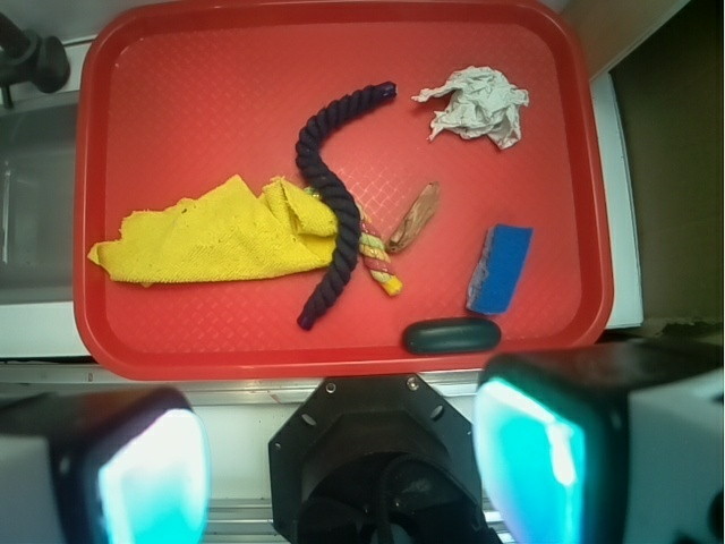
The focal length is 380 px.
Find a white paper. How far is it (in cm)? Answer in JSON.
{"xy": [477, 104], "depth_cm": 28.0}
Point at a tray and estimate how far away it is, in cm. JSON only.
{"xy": [193, 102], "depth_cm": 30.0}
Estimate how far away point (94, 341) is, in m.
0.271
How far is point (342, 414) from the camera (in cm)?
26.8
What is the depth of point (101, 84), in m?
0.293
